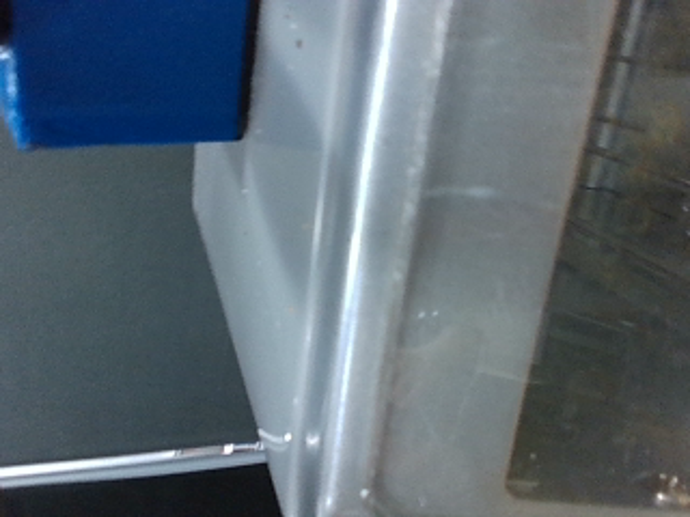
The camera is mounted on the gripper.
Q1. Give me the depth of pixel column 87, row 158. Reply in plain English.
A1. It's roughly 46.8 centimeters from the lens.

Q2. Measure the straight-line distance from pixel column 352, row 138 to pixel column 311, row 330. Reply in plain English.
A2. Somewhere around 2.8 centimeters.

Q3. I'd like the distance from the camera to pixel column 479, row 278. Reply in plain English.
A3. I'd say 7.5 centimeters.

